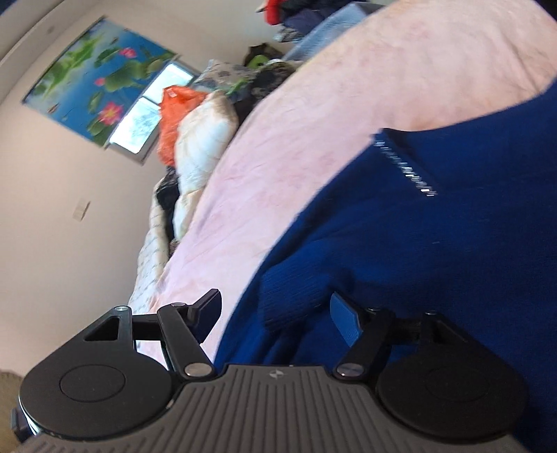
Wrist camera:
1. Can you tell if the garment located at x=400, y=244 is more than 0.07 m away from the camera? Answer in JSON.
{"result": true}
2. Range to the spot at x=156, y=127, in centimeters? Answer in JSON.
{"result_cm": 199.6}
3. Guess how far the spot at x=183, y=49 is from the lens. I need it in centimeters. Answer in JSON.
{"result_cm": 206.6}
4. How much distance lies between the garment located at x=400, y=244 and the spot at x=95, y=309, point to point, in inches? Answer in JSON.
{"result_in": 91.6}
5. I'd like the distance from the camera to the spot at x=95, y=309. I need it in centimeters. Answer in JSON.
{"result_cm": 171.9}
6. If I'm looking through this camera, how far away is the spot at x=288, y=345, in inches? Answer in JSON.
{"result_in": 7.1}
